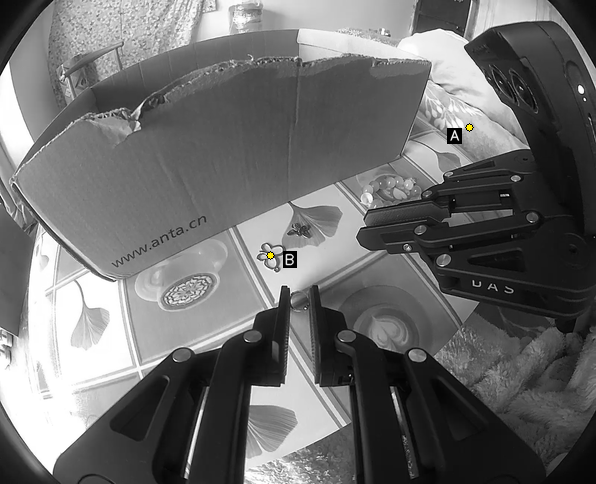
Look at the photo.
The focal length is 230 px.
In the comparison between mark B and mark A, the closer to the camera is mark B.
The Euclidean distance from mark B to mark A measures 38.7 centimeters.
